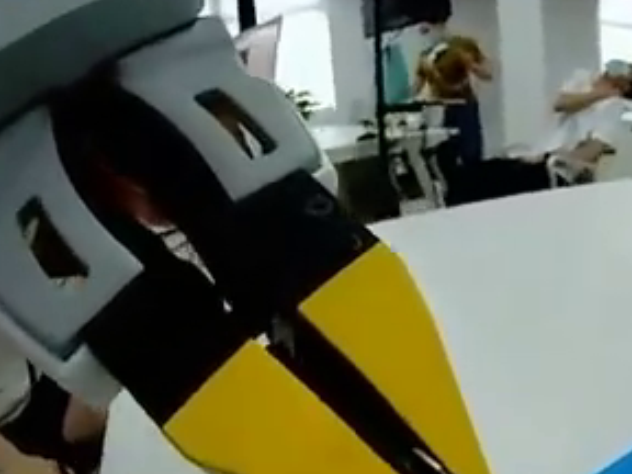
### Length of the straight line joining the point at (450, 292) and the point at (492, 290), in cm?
About 4.4 cm.

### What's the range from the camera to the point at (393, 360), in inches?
About 2.8 in.

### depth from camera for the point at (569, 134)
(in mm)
About 1932 mm.

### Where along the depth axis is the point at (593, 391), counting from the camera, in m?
About 0.271 m.

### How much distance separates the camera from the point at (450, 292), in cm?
About 46.5 cm.

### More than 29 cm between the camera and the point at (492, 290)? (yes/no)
Yes.

